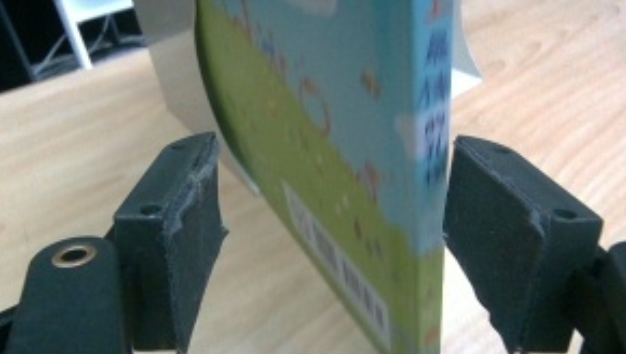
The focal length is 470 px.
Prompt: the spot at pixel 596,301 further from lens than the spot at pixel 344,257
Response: No

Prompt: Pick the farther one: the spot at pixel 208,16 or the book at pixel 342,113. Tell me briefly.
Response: The spot at pixel 208,16 is the farther one.

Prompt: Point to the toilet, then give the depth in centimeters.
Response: I don't see any toilet in this image.

